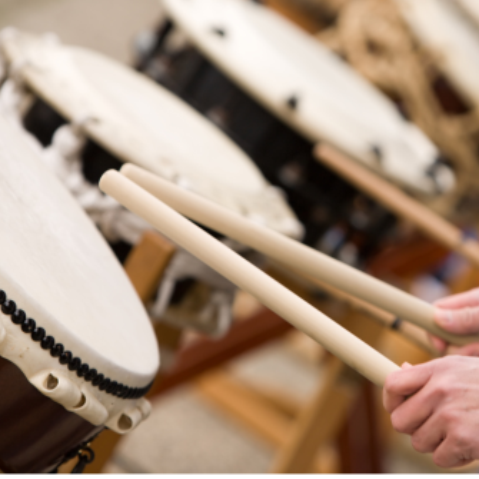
Which of the pair of drumsticks @ (289, 253) and the drum rim @ (216, 186) is the camera farther from? Answer in a sentence.
In terms of distance to the camera, between the pair of drumsticks @ (289, 253) and the drum rim @ (216, 186) the larger belongs to the drum rim.
So how long's the drumhead skin @ (146, 126)? (Unit: mm) Answer in a sentence.
Based on the photo, the length of the drumhead skin @ (146, 126) is estimated at 289 mm.
Give me the depth of the drumhead skin @ (146, 126). (Unit: mm) Answer in a sentence.
The photo places the drumhead skin @ (146, 126) at a depth of 956 mm.
I'd like to know the distance between the drum rim @ (216, 186) and the pair of drumsticks @ (289, 253). (Unit: mm) Answer in a sentence.
The straight-line distance between the drum rim @ (216, 186) and the pair of drumsticks @ (289, 253) is 171 mm.
